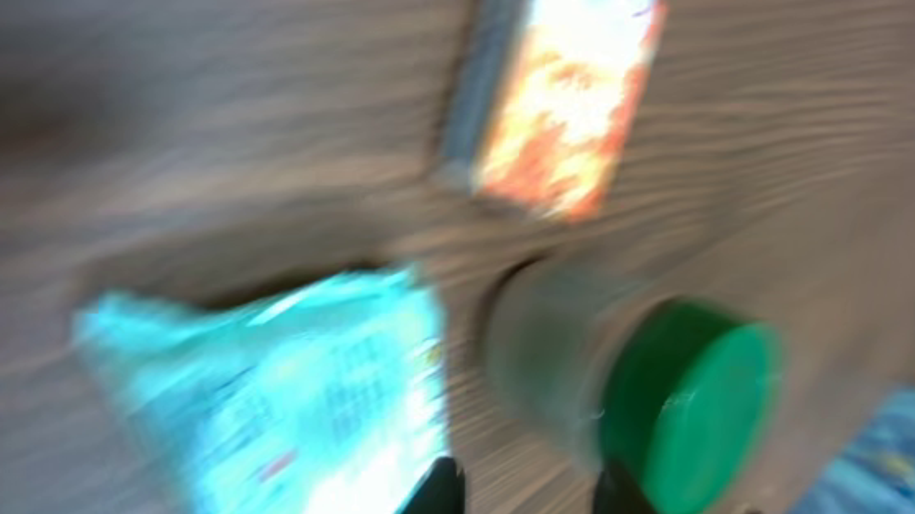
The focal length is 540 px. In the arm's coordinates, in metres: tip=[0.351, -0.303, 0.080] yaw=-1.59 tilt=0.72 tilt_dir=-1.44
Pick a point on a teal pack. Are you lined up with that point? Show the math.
Teal pack: at (276, 394)
Where the gripper would land if lowered vertically: (362, 360)
Error right in the picture ~ -0.022 m
Error up in the picture ~ -0.004 m
Picture right, in the arm's axes = (cos(yaw), sin(yaw)) = (cos(-1.59), sin(-1.59)) = (-0.019, -1.000)
Picture up, in the arm's axes = (-sin(yaw), cos(yaw)) = (1.000, -0.019)
Move = error right * picture right + error up * picture up = -0.022 * (-0.019, -1.000) + (-0.004) * (1.000, -0.019) = (-0.004, 0.022) m
Goal = tip + move = (0.351, -0.303) + (-0.004, 0.022) = (0.347, -0.281) m
Distance to move = sqrt((-0.004)**2 + 0.022**2) = 0.022 m
Lined up (within 0.02 m)? 0.022 >= 0.02, so no
